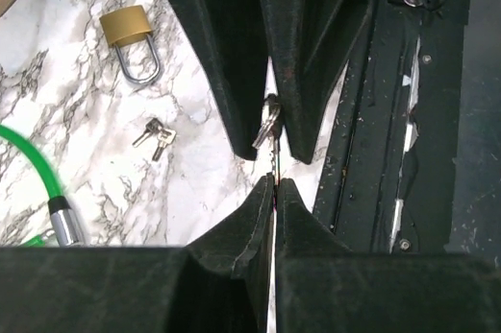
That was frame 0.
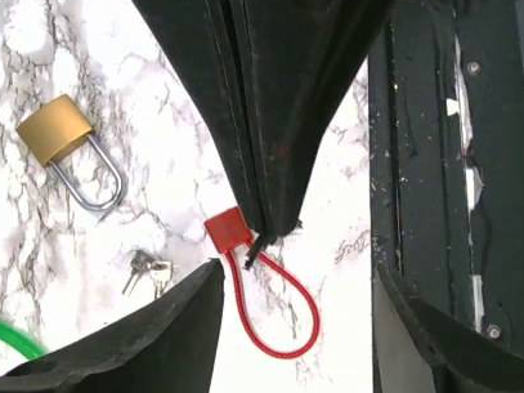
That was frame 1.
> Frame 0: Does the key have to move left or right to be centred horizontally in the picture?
Right
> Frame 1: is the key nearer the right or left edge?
Left
